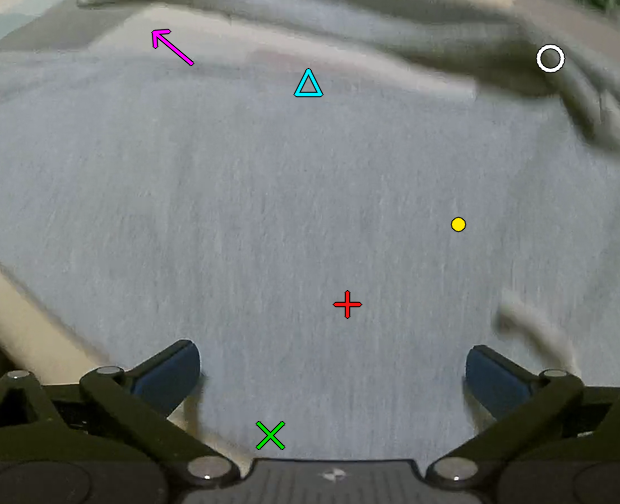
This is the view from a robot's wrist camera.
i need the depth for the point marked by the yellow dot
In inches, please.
7.7
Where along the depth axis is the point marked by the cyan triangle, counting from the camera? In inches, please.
10.5
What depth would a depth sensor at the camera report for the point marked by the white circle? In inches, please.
9.0
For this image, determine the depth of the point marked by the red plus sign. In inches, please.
6.7
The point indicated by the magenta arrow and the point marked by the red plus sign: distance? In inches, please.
12.8
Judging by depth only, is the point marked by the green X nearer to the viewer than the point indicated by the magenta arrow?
yes
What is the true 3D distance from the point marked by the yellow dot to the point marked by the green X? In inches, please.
5.1
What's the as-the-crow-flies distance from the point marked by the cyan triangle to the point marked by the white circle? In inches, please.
6.7
